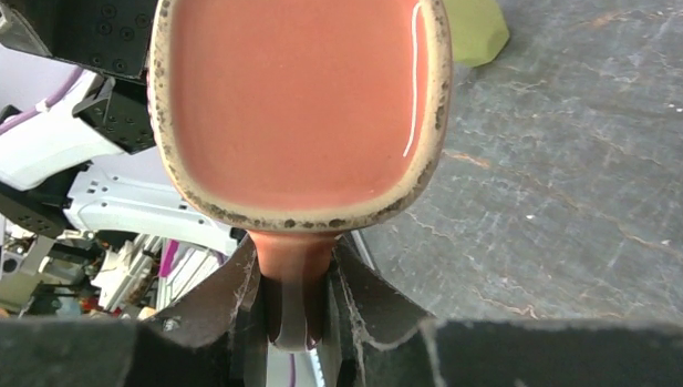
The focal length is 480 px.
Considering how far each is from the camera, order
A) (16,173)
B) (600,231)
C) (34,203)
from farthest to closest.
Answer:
1. (34,203)
2. (16,173)
3. (600,231)

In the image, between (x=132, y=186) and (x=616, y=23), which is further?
(x=132, y=186)

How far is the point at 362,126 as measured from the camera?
82mm

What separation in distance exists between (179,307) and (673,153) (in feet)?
1.27

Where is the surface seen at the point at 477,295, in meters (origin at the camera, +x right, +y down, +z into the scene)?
(0.119, 0.089, 0.436)

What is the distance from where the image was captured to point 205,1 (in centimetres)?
7.4

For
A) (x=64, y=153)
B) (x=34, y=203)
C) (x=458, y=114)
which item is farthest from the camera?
(x=458, y=114)

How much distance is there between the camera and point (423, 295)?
48.4 centimetres

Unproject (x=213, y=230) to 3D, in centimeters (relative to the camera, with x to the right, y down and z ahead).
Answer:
(-13.8, 3.9, 50.3)

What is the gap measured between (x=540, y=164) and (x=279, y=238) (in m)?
0.40

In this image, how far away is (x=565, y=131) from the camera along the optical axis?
43.9 centimetres

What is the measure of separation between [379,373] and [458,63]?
1.958 feet

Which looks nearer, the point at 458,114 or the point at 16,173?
the point at 16,173

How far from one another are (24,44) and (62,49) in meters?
0.02

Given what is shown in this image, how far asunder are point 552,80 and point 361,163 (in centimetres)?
45.1

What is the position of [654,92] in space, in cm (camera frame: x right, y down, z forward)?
(24.3, -7.9, 39.0)

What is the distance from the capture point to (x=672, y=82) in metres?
0.38

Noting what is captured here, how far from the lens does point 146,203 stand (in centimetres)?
50.1

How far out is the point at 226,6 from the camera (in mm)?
75

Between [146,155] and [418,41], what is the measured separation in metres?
0.52

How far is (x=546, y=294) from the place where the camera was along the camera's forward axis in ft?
1.27

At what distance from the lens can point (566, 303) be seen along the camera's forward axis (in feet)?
1.22

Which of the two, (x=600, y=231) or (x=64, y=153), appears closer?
(x=600, y=231)
